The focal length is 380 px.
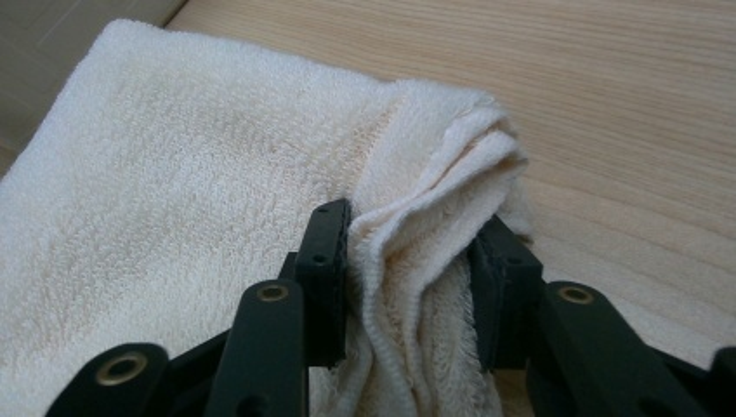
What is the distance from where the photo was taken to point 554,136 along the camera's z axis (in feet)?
0.394

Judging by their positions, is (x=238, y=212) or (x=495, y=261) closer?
(x=495, y=261)

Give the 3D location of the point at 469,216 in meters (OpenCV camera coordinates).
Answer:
(0.023, 0.002, 0.085)

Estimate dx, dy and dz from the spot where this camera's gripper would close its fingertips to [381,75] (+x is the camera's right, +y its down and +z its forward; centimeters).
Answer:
(-0.3, -6.2, 4.5)

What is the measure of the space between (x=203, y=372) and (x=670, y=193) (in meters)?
0.121

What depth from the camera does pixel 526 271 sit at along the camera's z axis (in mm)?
69

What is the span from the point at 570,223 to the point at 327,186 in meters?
0.070

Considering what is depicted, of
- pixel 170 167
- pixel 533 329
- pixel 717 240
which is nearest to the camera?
pixel 533 329

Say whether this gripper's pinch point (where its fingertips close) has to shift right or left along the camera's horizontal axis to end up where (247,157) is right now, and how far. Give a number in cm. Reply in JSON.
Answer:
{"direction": "left", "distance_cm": 4.4}

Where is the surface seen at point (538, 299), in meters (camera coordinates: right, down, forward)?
(0.032, 0.017, 0.069)

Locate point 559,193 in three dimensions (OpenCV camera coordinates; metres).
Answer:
(0.057, -0.004, 0.112)

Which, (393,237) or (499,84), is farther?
(499,84)

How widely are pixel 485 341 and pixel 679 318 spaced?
0.053 metres

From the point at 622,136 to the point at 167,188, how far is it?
140 mm

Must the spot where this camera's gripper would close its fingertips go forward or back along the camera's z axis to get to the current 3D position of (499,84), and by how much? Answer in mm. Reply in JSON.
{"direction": "forward", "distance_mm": 23}

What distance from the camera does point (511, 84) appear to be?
134 mm

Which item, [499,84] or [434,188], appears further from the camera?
[499,84]

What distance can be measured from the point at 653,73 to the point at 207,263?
0.147 meters

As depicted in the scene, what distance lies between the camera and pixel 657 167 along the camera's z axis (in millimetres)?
106

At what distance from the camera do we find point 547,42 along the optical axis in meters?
0.136

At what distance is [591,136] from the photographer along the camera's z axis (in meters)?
0.116

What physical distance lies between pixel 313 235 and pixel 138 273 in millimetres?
67

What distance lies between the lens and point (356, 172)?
0.317 ft

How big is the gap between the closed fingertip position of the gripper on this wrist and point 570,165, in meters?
0.056

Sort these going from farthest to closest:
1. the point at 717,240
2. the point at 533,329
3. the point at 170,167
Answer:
the point at 170,167 > the point at 717,240 > the point at 533,329

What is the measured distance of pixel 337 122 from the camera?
10.0 cm

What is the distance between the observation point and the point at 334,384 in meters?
0.083
